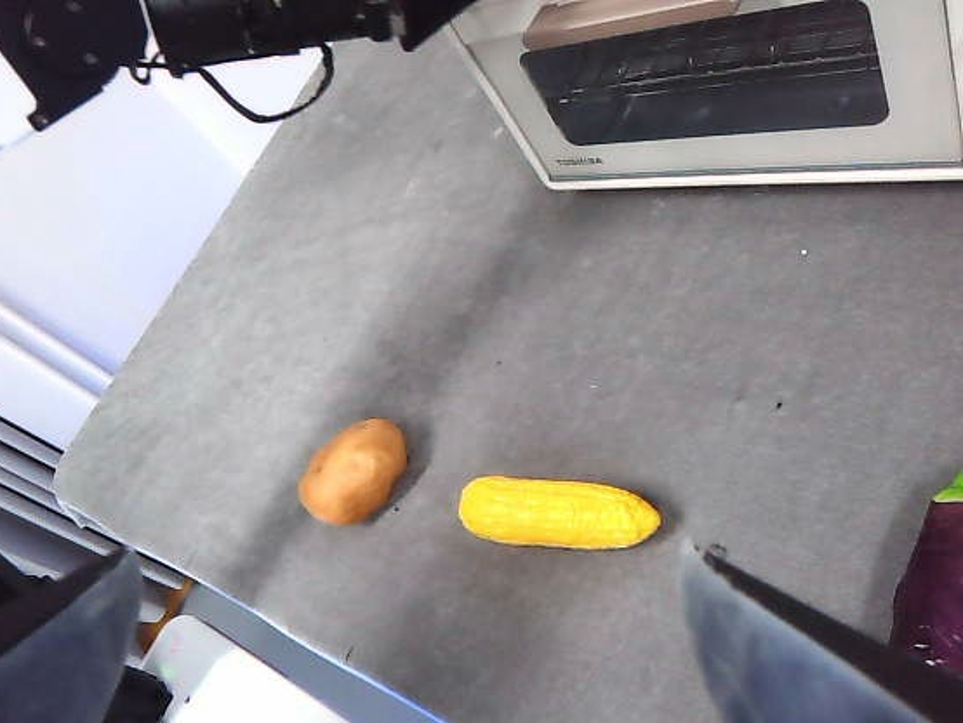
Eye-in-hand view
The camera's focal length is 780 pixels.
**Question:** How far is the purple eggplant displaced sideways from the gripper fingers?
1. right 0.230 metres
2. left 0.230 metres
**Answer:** 1

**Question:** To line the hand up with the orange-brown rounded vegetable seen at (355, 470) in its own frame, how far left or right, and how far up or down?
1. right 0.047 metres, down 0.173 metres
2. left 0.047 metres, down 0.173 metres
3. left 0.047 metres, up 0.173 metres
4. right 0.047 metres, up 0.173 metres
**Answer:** 2

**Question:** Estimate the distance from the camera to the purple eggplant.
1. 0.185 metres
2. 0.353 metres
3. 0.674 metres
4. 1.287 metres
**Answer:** 2

